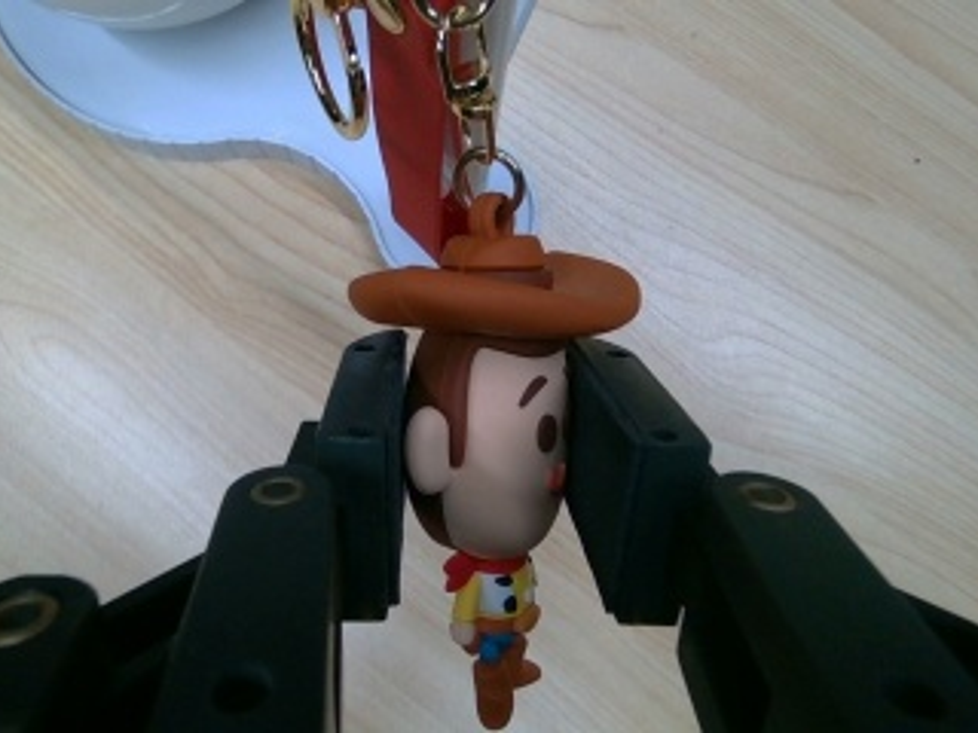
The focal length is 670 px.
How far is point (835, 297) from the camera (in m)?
0.242
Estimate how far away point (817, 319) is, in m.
0.241
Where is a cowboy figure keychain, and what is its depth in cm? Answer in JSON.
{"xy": [508, 297], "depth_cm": 8.6}
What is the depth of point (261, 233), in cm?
24.6
